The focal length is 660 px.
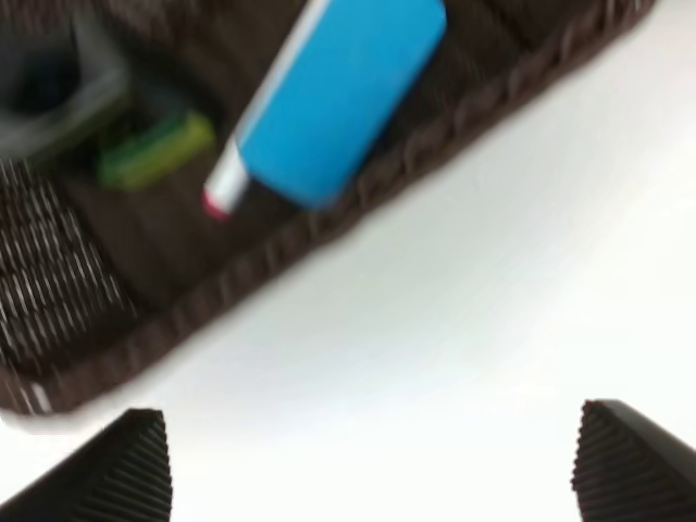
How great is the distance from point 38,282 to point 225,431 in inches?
4.67

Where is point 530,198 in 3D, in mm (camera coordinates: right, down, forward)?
(79, -30, 296)

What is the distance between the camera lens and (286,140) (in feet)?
0.944

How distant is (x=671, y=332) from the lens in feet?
0.939

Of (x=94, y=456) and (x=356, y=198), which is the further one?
(x=356, y=198)

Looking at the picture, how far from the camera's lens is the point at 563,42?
19.8cm

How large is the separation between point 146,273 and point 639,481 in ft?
0.962

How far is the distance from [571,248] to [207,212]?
0.592 ft

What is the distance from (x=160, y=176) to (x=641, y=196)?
0.761 feet

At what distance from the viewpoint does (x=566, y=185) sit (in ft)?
0.965

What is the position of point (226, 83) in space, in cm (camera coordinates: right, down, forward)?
(-6.6, -9.5, 34.6)

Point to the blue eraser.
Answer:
[343,94]

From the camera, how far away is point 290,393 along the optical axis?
0.310m

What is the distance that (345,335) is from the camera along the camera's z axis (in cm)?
30.6

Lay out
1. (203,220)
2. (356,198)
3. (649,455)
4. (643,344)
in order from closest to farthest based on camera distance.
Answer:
(649,455) < (356,198) < (643,344) < (203,220)

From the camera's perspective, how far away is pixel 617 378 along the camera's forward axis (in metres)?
0.288

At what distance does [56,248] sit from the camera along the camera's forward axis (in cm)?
34.4

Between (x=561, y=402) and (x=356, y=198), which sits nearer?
(x=356, y=198)
